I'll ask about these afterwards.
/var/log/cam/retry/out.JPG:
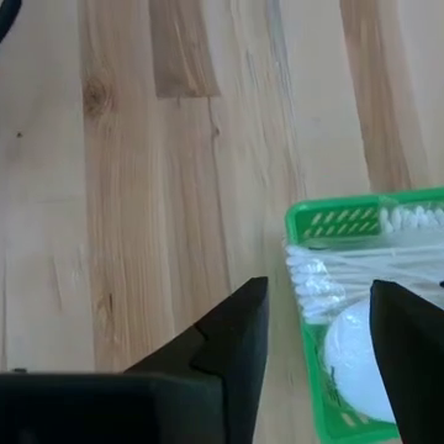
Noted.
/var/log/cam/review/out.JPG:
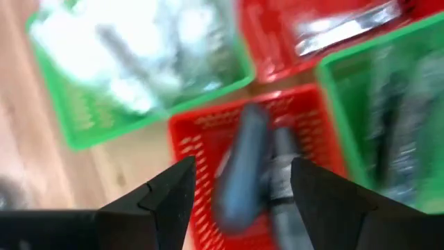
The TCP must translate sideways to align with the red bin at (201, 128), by 1.1 inches left.
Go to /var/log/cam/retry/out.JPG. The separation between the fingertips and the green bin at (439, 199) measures 4.8 inches.
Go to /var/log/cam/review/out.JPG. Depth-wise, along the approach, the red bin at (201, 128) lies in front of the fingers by 3.5 inches.
